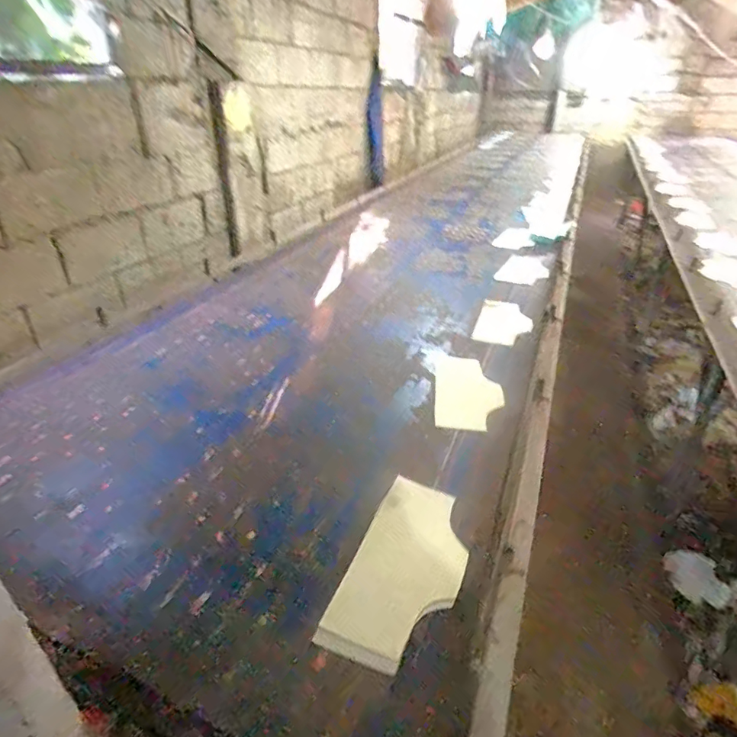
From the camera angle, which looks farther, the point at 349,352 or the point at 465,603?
the point at 349,352

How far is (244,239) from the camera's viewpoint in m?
2.591

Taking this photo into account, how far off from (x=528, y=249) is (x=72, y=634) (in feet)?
7.960

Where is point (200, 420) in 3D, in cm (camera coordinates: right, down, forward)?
(-38.5, 12.0, 108.2)

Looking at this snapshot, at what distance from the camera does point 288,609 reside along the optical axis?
28.68 inches

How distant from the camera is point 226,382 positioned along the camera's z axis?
1305 millimetres

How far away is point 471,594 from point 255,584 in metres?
0.333

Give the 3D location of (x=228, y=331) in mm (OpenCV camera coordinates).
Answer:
(-450, -119, 1520)

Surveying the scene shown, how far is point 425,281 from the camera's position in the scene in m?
1.951

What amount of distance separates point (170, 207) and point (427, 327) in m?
1.670

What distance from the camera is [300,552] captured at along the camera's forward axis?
0.799 meters

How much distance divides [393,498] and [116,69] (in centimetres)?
243.8

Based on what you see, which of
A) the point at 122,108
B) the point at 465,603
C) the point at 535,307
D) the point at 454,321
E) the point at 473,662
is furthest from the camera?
the point at 122,108

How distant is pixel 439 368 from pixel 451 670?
0.822m

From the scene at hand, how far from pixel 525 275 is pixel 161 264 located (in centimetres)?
175.7

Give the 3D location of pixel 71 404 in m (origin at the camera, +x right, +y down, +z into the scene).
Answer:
(-0.691, 0.084, 1.100)

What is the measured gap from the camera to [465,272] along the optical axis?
2060 mm

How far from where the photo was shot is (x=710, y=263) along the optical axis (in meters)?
2.217

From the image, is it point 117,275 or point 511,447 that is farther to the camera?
point 117,275

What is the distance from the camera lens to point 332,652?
646 mm

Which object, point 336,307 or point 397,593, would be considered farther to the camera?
point 336,307

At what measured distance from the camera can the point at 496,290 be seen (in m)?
1.900

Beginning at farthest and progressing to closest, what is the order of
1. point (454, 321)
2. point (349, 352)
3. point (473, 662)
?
1. point (454, 321)
2. point (349, 352)
3. point (473, 662)
